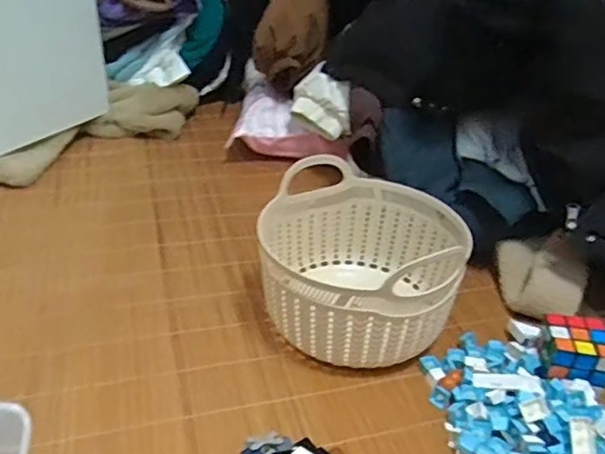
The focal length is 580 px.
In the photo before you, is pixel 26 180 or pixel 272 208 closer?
pixel 272 208

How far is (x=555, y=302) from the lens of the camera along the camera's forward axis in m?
0.684

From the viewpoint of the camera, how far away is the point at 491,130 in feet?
2.392

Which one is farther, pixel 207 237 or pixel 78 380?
pixel 207 237

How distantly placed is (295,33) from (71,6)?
0.378m

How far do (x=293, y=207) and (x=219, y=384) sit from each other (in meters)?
0.228

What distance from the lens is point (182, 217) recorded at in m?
0.852

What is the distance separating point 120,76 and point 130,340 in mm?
587

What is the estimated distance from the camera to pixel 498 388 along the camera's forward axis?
22.93 inches

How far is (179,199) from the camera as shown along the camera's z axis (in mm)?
897

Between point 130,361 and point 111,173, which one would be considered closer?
point 130,361

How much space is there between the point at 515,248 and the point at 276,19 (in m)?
0.518

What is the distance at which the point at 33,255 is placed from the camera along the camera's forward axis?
75.4 centimetres

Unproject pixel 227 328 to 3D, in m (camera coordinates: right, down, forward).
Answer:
(-0.084, 0.114, 0.657)

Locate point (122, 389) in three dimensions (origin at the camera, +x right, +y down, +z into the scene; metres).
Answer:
(-0.178, 0.160, 0.577)

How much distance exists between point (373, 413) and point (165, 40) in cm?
79.0

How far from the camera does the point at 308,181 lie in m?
0.719

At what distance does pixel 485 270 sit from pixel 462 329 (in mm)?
120

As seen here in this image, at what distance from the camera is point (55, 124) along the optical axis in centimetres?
103.1

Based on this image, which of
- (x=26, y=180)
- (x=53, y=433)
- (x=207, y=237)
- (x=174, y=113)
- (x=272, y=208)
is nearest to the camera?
(x=53, y=433)

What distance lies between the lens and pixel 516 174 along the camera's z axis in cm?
72.0

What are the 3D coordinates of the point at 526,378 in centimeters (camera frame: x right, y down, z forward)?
(22.7, 15.3, 58.5)

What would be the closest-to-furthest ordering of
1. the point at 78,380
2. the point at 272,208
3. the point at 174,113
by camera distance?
1. the point at 78,380
2. the point at 272,208
3. the point at 174,113
